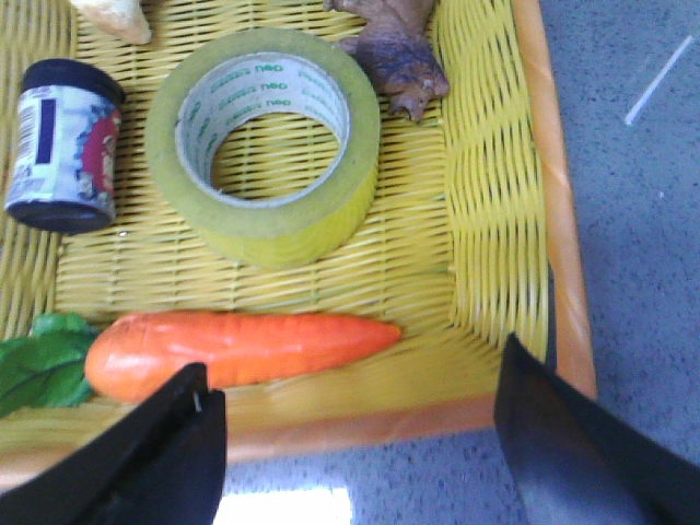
left or right from the fingertips to the yellow basket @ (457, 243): right
tool-frame planar gripper move to the yellow tape roll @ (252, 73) (mm): left by 52 / up by 58
forward gap from the jaw tips along the tool axis to the yellow basket (mm): 165
tool tip to the yellow tape roll along axis (mm): 190
TCP to the carrot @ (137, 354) along tool axis (mm): 104
